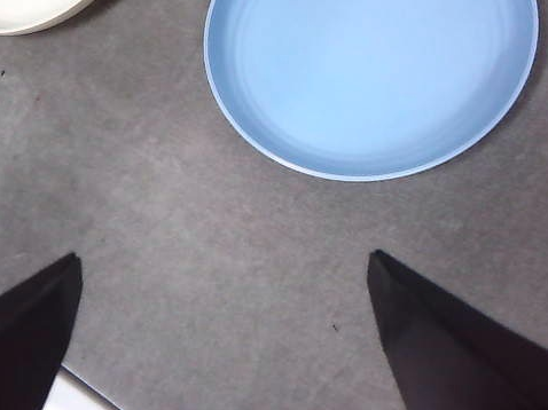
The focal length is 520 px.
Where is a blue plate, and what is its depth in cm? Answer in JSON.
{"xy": [372, 25], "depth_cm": 34.2}
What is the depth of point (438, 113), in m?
0.313
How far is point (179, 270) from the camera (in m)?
0.334
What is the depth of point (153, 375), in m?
0.320
